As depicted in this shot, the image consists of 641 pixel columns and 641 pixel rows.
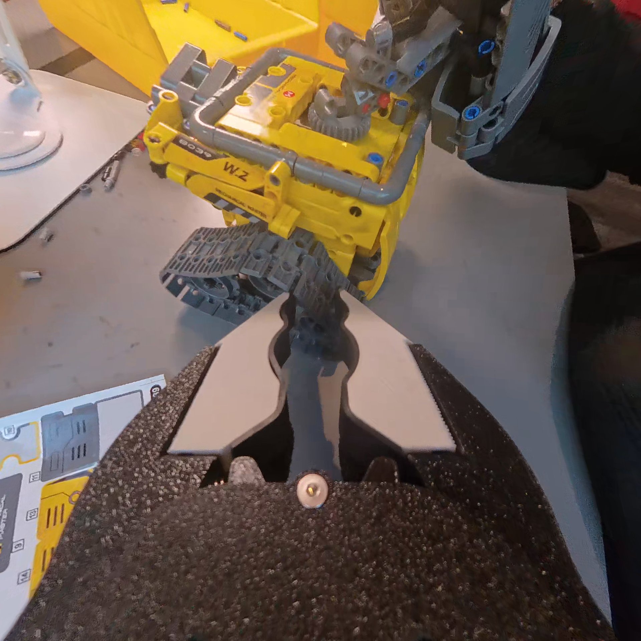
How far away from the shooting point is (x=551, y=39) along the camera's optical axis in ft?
0.370

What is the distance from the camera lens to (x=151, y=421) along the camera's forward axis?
0.069 metres

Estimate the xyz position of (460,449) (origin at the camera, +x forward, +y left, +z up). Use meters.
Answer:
(0.064, -0.033, -0.031)

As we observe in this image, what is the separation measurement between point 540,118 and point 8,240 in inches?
19.38

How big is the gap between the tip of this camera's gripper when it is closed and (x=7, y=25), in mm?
360

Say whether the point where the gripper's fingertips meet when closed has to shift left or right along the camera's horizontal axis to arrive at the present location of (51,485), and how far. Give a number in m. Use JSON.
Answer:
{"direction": "left", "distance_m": 0.142}

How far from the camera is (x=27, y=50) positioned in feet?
1.031

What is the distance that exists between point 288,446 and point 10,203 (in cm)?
29.0

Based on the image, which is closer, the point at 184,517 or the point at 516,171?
the point at 184,517

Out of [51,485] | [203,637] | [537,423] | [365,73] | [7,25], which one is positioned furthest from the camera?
[7,25]

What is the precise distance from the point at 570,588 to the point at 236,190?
140mm

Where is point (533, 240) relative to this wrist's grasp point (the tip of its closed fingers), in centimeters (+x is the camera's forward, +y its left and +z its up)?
(11.8, -21.5, 6.6)

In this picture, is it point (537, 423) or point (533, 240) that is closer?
point (537, 423)

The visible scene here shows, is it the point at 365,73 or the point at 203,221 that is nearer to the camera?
the point at 365,73

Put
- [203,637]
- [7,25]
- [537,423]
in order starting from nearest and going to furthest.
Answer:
[203,637] → [537,423] → [7,25]

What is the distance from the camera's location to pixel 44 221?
8.48 inches

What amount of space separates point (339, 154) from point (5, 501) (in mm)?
233

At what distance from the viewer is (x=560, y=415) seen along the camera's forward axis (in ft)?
0.634

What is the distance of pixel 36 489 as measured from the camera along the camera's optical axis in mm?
140

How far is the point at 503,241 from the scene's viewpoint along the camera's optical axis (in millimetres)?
266

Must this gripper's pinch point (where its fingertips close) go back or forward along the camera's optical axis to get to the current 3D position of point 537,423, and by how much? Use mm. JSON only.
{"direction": "forward", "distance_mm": 36}

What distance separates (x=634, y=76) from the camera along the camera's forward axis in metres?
0.238

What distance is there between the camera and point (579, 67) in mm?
239

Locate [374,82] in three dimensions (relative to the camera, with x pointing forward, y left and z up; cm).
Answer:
(10.4, -2.1, 9.2)

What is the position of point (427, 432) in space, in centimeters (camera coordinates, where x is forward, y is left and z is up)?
(6.7, -2.7, -2.8)

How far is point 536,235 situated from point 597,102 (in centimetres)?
12.9

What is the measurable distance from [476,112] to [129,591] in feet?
0.577
